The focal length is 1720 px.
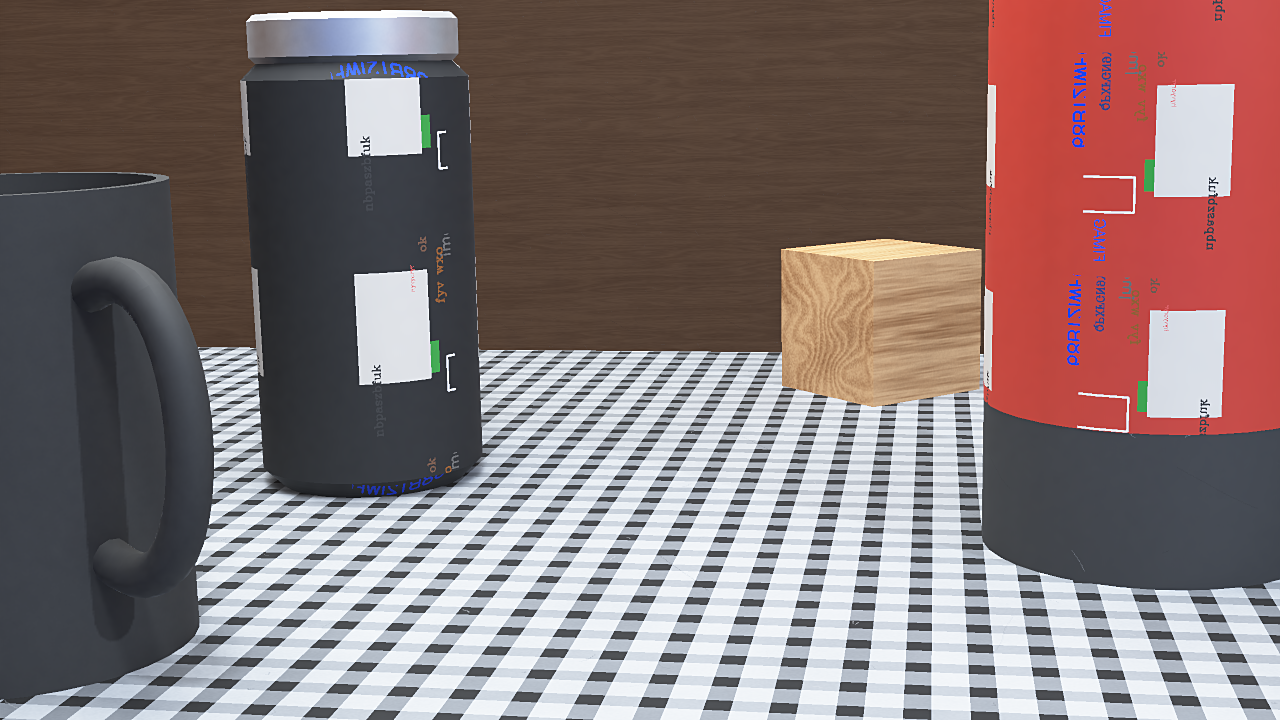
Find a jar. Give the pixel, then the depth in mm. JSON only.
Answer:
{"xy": [362, 251], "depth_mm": 520}

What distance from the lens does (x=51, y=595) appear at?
37.3 centimetres

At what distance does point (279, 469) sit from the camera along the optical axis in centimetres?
54.3

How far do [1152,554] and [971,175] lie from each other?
10.330 ft

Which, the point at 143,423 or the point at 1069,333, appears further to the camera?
the point at 1069,333

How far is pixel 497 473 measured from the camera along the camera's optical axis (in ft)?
1.86

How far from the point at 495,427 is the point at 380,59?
0.17 metres

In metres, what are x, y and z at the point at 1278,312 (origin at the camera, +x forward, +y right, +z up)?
(0.423, 0.157, 0.012)

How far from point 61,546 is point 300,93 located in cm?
18.6

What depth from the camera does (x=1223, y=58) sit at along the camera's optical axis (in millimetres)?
408

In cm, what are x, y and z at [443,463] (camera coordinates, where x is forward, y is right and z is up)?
(54.2, -6.2, -3.3)

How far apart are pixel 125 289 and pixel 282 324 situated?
17.6 centimetres

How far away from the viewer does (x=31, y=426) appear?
1.201 ft

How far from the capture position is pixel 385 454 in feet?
1.75

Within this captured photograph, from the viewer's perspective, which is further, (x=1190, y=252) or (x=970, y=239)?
(x=970, y=239)

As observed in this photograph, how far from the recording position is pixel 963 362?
683 millimetres

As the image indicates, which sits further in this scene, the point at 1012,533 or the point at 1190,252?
the point at 1012,533

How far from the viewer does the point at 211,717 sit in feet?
1.18
